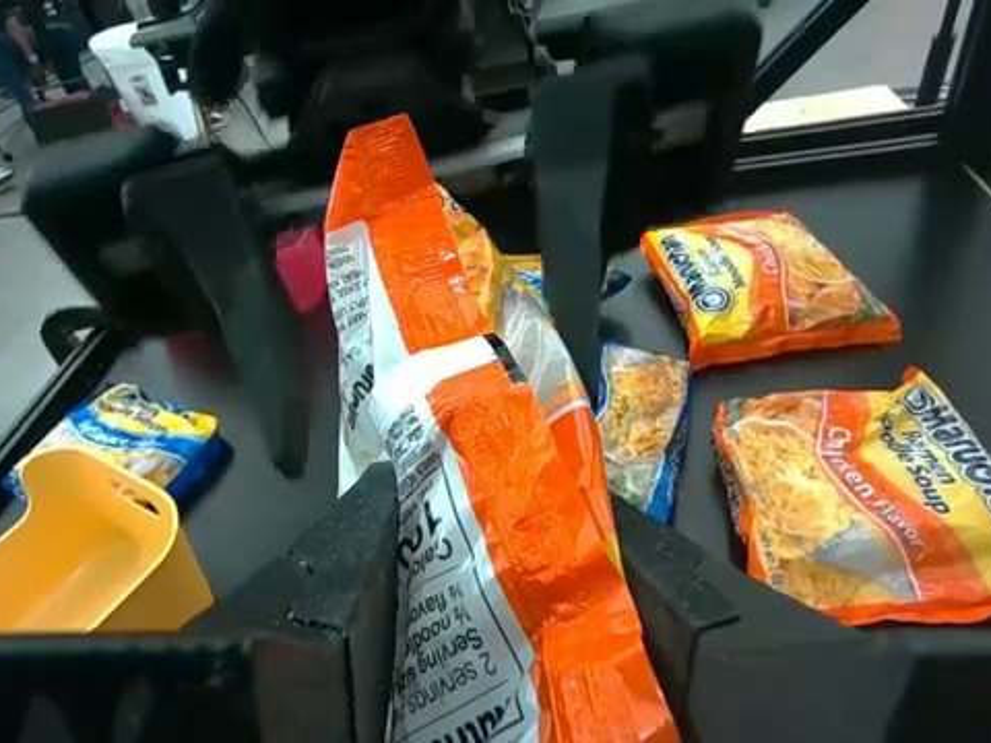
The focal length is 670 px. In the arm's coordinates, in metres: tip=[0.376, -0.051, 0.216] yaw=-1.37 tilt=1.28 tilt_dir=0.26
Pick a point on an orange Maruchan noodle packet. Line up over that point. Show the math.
Orange Maruchan noodle packet: pixel (892, 533)
Going straight down, the gripper lands at: (476, 494)
Error right in the image ≈ 0.158 m
Error up in the image ≈ 0.106 m, after correcting for the viewing angle (in raw pixels, the point is below the landing spot)
Image right, in the arm's axes = (cos(yaw), sin(yaw)) = (cos(-1.37), sin(-1.37)) = (0.199, -0.980)
Image up, in the arm's axes = (-sin(yaw), cos(yaw)) = (0.980, 0.199)
Move = error right * image right + error up * image up = 0.158 * (0.199, -0.980) + 0.106 * (0.980, 0.199) = (0.135, -0.134) m
Goal = tip + move = (0.376, -0.051) + (0.135, -0.134) = (0.511, -0.185) m
Length of the move = sqrt(0.135^2 + (-0.134)^2) = 0.190 m
Lined up before the move (within 0.02 m)? 0.190 >= 0.02, so no
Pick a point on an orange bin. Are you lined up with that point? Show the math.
Orange bin: pixel (89, 568)
Going straight down, the gripper lands at: (476, 494)
Error right in the image ≈ -0.257 m
Error up in the image ≈ 0.176 m, after correcting for the viewing angle (in raw pixels, the point is below the landing spot)
Image right, in the arm's axes = (cos(yaw), sin(yaw)) = (cos(-1.37), sin(-1.37)) = (0.199, -0.980)
Image up, in the arm's axes = (-sin(yaw), cos(yaw)) = (0.980, 0.199)
Move = error right * image right + error up * image up = -0.257 * (0.199, -0.980) + 0.176 * (0.980, 0.199) = (0.121, 0.287) m
Goal = tip + move = (0.376, -0.051) + (0.121, 0.287) = (0.497, 0.236) m
Length of the move = sqrt(0.121^2 + 0.287^2) = 0.311 m
Lined up (within 0.02 m)? 0.311 >= 0.02, so no
